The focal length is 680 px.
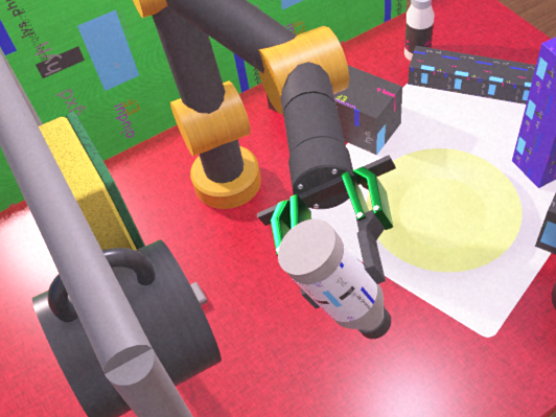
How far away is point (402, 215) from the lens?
0.90 metres

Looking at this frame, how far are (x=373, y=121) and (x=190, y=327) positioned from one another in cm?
59.6

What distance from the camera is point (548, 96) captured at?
0.81 metres

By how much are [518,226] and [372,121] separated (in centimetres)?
24.0

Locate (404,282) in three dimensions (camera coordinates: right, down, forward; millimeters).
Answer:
(159, 93, 844)

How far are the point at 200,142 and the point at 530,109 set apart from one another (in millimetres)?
418

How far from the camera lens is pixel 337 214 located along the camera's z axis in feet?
3.02

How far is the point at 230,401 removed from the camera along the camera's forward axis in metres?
0.78

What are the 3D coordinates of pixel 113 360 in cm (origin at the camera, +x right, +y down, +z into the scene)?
(-7.0, 6.5, 29.9)

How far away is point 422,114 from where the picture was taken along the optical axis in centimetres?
101.4

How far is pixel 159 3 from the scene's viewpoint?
0.74 meters

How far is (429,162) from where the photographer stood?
941 millimetres

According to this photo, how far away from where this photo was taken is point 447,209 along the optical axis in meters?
0.90
